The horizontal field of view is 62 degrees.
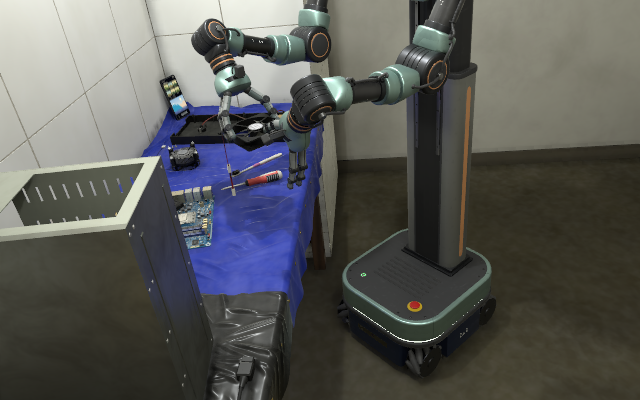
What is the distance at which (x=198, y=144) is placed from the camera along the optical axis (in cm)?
179.6

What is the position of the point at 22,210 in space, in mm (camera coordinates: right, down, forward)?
(-467, 16, 828)

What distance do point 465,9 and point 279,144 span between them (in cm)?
69.1

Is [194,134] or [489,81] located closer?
[194,134]

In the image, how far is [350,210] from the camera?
8.897 ft

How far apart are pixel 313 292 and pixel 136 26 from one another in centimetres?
121.5

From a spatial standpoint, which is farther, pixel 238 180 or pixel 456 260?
pixel 456 260

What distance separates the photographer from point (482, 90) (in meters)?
2.750

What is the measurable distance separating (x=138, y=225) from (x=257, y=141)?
57.5 centimetres

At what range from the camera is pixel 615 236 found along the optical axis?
232.6 centimetres

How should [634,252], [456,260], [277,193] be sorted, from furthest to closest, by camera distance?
[634,252] → [456,260] → [277,193]

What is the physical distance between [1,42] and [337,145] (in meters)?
2.011

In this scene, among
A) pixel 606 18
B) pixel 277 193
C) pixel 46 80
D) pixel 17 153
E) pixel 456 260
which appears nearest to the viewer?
pixel 17 153

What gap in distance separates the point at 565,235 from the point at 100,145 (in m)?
1.956

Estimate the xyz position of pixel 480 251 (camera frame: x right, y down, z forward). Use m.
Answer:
(0.709, 0.227, 2.329)

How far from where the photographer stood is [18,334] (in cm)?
72.4

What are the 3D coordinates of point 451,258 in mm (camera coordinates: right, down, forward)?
(455, 202, 1826)

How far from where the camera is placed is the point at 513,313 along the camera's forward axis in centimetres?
199.8

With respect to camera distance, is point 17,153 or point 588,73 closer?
point 17,153

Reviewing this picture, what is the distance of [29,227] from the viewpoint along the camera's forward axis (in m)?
0.664

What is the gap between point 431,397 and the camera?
1721 millimetres

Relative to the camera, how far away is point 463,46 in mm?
1461

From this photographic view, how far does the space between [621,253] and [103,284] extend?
7.195 ft
